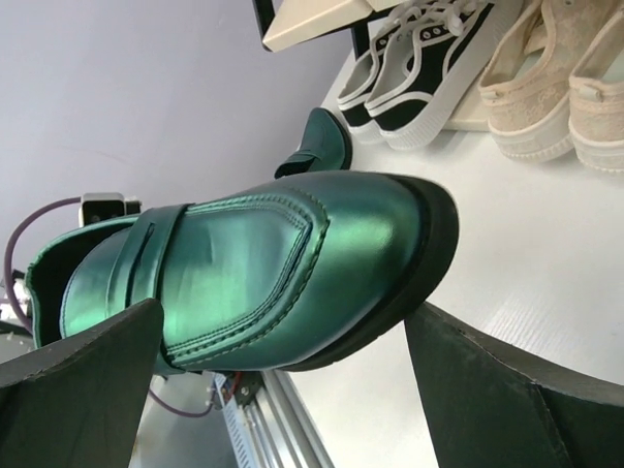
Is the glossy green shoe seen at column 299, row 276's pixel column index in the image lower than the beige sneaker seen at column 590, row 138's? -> Yes
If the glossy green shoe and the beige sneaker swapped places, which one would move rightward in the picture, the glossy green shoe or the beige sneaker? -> The glossy green shoe
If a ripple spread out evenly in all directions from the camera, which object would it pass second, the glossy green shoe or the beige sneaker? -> The beige sneaker
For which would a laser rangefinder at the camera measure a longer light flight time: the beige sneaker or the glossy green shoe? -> The beige sneaker
